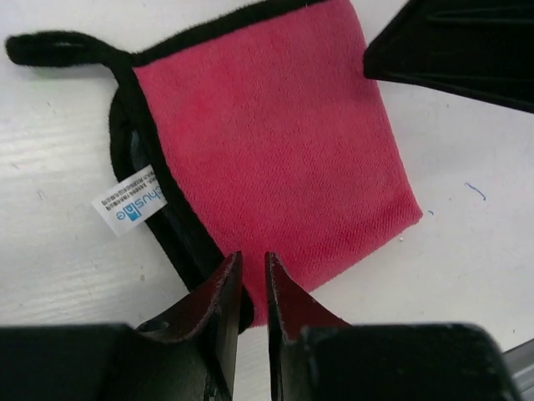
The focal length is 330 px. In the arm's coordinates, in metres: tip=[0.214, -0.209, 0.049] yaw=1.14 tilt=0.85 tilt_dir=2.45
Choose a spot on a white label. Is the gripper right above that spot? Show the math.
White label: pixel (134, 200)
Where the gripper would land: (244, 249)
Error right in the image ≈ -0.053 m
Error up in the image ≈ 0.025 m
Image right, in the arm's axes = (cos(yaw), sin(yaw)) = (cos(1.14), sin(1.14)) = (0.418, 0.909)
Image up, in the arm's axes = (-sin(yaw), cos(yaw)) = (-0.909, 0.418)
Move = error right × image right + error up × image up = -0.053 × (0.418, 0.909) + 0.025 × (-0.909, 0.418) = (-0.045, -0.038) m
Goal = tip + move = (0.214, -0.209) + (-0.045, -0.038) = (0.169, -0.247) m
Length of the move = √((-0.045)² + (-0.038)²) = 0.059 m
Lined up (within 0.02 m)? 0.059 ≥ 0.02, so no
